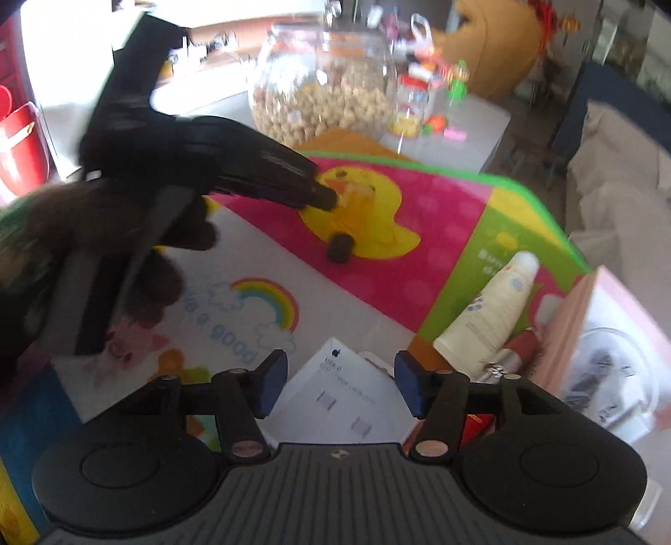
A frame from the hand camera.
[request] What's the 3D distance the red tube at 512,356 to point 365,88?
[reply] 19.3 in
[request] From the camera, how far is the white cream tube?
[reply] 8.2 in
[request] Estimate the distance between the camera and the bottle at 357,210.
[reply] 11.0 in
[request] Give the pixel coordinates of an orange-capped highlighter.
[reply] There isn't an orange-capped highlighter in this view.
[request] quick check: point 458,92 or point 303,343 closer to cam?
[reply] Point 303,343
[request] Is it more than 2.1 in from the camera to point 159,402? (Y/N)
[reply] Y
